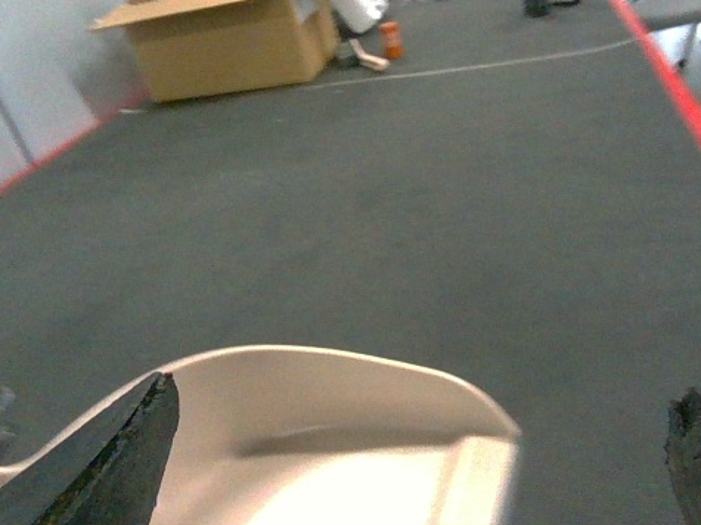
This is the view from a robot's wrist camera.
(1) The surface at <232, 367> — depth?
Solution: about 25.9 centimeters
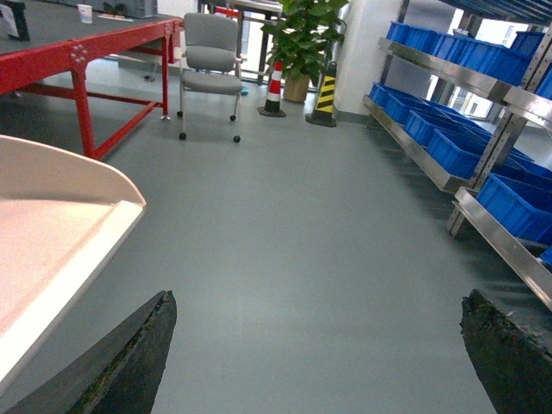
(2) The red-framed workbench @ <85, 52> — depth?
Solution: about 163.7 centimeters
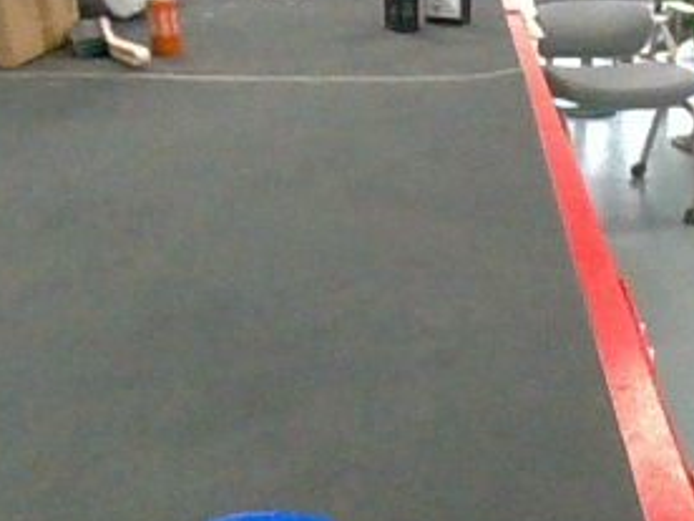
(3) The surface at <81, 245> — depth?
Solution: about 87.3 centimeters
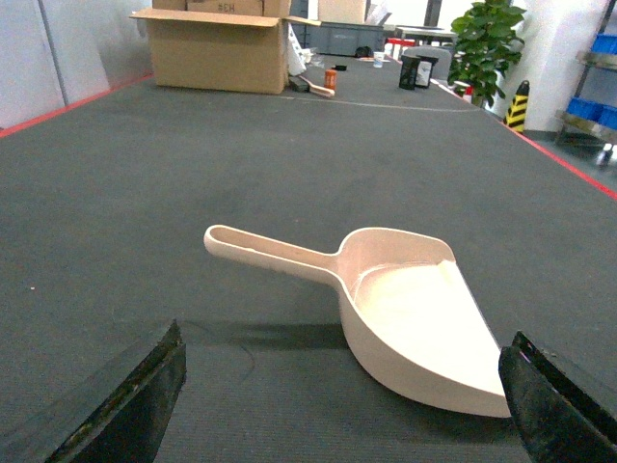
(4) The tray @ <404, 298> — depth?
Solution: about 42.4 centimeters
